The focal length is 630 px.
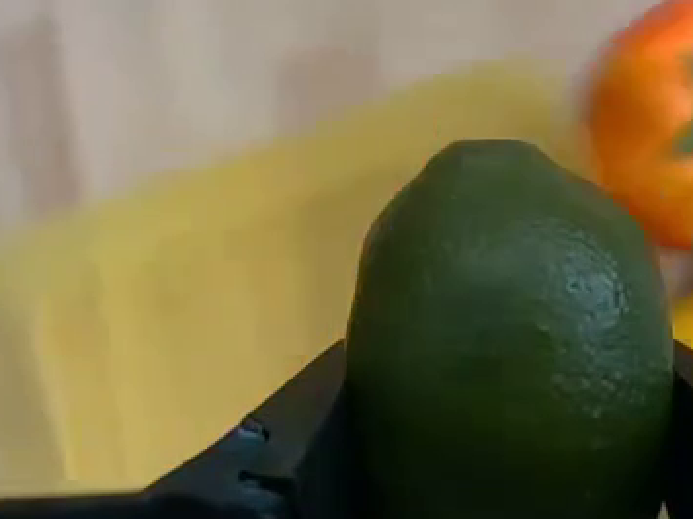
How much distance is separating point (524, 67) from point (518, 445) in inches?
7.21

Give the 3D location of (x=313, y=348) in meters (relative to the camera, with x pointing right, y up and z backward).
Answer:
(-0.012, -0.035, -0.256)

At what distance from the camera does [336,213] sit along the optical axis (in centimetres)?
25.3

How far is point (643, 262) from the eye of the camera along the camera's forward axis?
8.5 centimetres

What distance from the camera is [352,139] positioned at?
25.2 centimetres

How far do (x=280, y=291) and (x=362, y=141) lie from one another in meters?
0.068

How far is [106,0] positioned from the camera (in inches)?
11.41

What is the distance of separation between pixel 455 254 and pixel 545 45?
17.3cm

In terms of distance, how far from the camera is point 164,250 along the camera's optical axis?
279 mm

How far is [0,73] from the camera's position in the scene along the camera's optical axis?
12.13 inches

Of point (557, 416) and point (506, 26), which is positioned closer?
point (557, 416)

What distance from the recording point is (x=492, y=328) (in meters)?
0.080

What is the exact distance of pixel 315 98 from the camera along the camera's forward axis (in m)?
0.257

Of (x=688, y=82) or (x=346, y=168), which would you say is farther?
(x=346, y=168)

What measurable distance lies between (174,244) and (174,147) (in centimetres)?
4.1

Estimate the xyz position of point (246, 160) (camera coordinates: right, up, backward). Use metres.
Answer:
(-0.039, 0.040, -0.267)

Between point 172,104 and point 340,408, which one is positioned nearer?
point 340,408

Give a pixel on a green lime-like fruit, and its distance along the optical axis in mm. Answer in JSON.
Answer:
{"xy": [512, 367], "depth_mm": 79}
